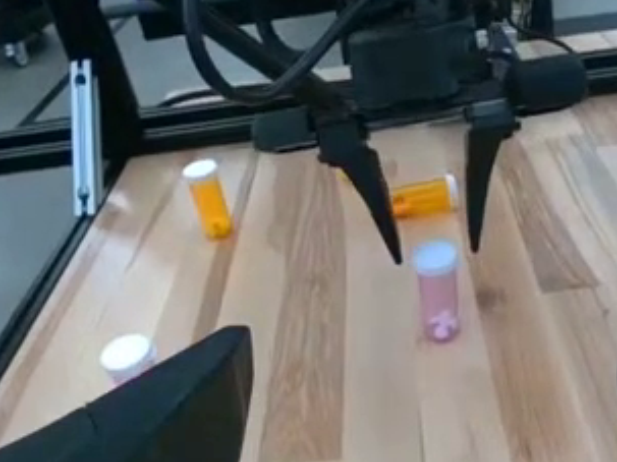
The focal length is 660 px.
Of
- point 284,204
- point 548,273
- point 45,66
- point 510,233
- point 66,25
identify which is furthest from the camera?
point 45,66

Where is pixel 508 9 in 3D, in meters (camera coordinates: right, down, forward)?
(0.187, -0.208, 0.600)

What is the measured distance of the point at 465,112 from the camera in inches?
14.20

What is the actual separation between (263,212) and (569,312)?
0.913ft

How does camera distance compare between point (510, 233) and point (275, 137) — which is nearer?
point (275, 137)

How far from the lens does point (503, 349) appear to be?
38.9 centimetres

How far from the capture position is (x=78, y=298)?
523 mm

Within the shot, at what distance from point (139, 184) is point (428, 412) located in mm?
415

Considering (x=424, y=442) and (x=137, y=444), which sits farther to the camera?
(x=424, y=442)

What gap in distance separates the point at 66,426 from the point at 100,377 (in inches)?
15.41

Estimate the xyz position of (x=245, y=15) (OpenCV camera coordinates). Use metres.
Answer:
(-0.094, -0.334, 1.038)

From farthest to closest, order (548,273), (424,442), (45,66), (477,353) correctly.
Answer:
(45,66), (548,273), (477,353), (424,442)

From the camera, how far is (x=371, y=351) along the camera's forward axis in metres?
0.411

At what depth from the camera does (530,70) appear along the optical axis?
34.1 centimetres

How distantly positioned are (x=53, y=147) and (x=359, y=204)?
0.376m

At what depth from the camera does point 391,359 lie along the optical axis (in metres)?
0.400

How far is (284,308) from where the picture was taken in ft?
1.520

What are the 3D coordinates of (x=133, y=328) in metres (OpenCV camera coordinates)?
(-0.122, 0.069, 0.477)

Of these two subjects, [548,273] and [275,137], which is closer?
[275,137]

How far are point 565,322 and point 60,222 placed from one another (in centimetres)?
52.6

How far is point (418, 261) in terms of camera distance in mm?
377

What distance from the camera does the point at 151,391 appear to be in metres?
0.080

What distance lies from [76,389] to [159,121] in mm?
388
